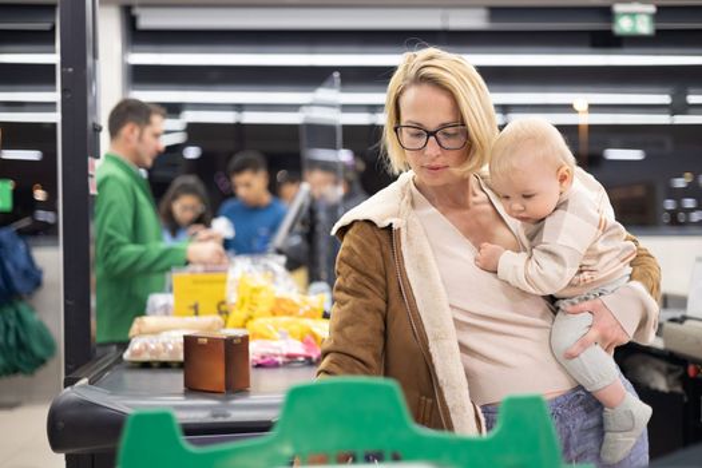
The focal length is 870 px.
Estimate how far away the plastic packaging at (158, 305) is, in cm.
351.8
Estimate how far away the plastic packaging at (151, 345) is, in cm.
286.9
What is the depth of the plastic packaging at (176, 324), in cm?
304.7
